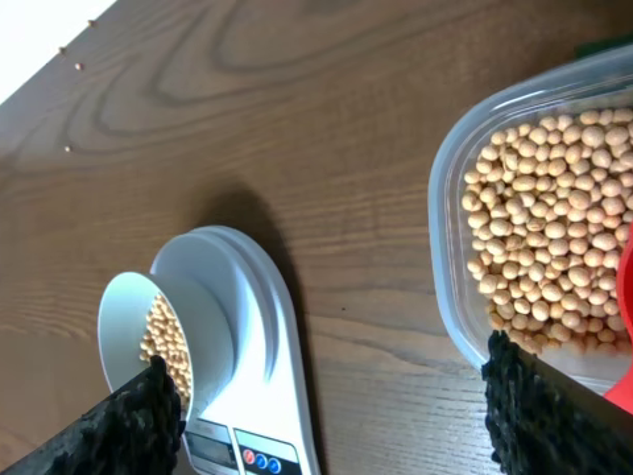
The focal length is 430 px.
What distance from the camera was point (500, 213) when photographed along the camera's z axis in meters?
0.169

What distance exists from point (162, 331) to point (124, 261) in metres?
0.155

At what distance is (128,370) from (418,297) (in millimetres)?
235

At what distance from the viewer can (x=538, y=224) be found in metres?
0.164

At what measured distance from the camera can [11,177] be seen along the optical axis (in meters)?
0.646

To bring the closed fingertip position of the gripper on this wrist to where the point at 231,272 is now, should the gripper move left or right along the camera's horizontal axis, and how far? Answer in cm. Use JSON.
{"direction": "left", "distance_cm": 5.9}

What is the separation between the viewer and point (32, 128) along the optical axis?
1.899 feet

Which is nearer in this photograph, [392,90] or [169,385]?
[169,385]

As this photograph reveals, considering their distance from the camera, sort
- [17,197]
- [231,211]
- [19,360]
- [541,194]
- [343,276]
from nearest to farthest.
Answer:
[541,194] < [343,276] < [231,211] < [17,197] < [19,360]

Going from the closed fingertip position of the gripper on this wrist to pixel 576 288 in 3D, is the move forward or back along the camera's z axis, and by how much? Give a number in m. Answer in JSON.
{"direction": "forward", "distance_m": 0.067}

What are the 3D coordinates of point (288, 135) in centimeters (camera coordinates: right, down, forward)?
(-2.0, -7.3, 30.6)

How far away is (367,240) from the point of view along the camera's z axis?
0.902 feet

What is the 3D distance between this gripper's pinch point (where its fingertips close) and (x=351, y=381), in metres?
0.210

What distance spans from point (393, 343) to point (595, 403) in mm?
209

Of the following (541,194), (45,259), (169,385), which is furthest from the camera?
(45,259)

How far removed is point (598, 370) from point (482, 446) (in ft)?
0.362

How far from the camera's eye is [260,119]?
32.1 centimetres

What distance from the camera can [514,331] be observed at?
17.3 centimetres

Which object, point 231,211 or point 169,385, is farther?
point 231,211

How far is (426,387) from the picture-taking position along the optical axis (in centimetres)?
26.0

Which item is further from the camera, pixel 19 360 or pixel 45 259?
pixel 19 360

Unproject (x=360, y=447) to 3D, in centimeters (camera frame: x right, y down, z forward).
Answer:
(3.1, 14.5, 29.4)

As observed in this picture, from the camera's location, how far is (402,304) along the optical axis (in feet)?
0.867

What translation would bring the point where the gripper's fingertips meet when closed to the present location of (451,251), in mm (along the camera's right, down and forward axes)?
(55, -29, 77)

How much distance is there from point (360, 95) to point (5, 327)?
76.4 cm

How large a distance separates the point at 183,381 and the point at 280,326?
9.2 cm

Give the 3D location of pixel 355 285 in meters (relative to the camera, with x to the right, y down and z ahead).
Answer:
(0.026, 0.032, 0.284)
